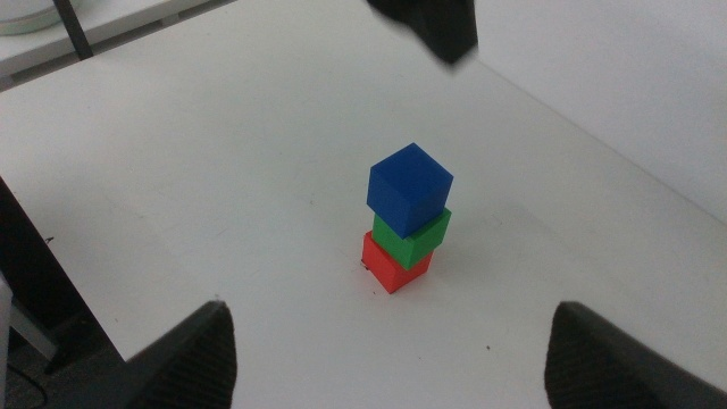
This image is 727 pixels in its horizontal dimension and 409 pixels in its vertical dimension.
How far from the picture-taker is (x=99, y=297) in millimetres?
495

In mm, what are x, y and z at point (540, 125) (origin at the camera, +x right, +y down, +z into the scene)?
(254, -113, 710)

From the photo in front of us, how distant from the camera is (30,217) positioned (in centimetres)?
54.2

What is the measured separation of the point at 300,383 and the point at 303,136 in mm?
312

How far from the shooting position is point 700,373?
0.51 meters

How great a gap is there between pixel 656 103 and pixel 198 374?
2.166 feet

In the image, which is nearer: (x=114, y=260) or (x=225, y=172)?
(x=114, y=260)

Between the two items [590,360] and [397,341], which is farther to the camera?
[397,341]

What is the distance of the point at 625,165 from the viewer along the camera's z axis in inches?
26.70

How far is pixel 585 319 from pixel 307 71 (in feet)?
2.20

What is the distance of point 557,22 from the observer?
0.64 meters

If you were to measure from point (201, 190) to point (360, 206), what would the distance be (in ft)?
0.59

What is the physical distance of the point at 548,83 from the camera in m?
0.70

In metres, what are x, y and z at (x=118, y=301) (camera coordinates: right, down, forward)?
(-0.227, 0.090, 0.493)

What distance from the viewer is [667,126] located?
24.20 inches

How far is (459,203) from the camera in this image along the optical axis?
2.003ft

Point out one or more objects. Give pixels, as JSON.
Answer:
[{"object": "dark stand", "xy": [34, 284]}]

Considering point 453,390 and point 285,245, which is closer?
point 453,390
